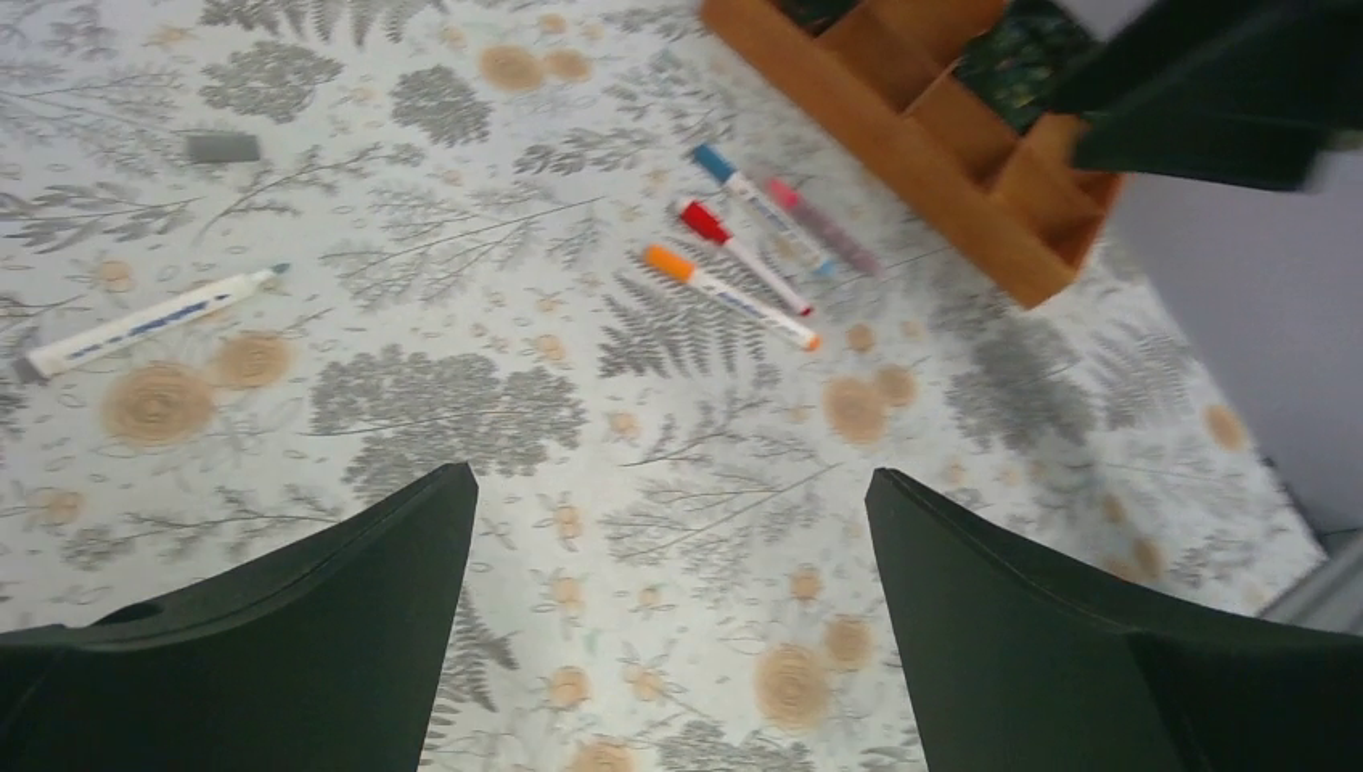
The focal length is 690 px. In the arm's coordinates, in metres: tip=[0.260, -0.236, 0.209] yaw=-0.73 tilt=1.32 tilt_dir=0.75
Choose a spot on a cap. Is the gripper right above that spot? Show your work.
Cap: at (659, 256)
Going straight down, the gripper lands at: (532, 606)
Error right in the picture ~ 0.058 m
Error up in the picture ~ 0.207 m
Picture right, in the arm's axes = (cos(yaw), sin(yaw)) = (cos(-0.73), sin(-0.73)) = (0.745, -0.667)
Picture up, in the arm's axes = (-sin(yaw), cos(yaw)) = (0.667, 0.745)
Move = error right * picture right + error up * picture up = 0.058 * (0.745, -0.667) + 0.207 * (0.667, 0.745) = (0.181, 0.116) m
Goal = tip + move = (0.260, -0.236) + (0.181, 0.116) = (0.441, -0.120) m
Length of the move = sqrt(0.181**2 + 0.116**2) = 0.215 m
Lined up (within 0.02 m)? 0.215 >= 0.02, so no
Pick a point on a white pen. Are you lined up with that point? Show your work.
White pen: at (63, 354)
Going straight down, the gripper lands at: (532, 606)
Error right in the picture ~ -0.211 m
Error up in the picture ~ 0.093 m
Picture right, in the arm's axes = (cos(yaw), sin(yaw)) = (cos(-0.73), sin(-0.73)) = (0.745, -0.667)
Picture up, in the arm's axes = (-sin(yaw), cos(yaw)) = (0.667, 0.745)
Move = error right * picture right + error up * picture up = -0.211 * (0.745, -0.667) + 0.093 * (0.667, 0.745) = (-0.095, 0.210) m
Goal = tip + move = (0.260, -0.236) + (-0.095, 0.210) = (0.165, -0.026) m
Length of the move = sqrt((-0.095)**2 + 0.210**2) = 0.230 m
Lined up (within 0.02 m)? 0.230 >= 0.02, so no
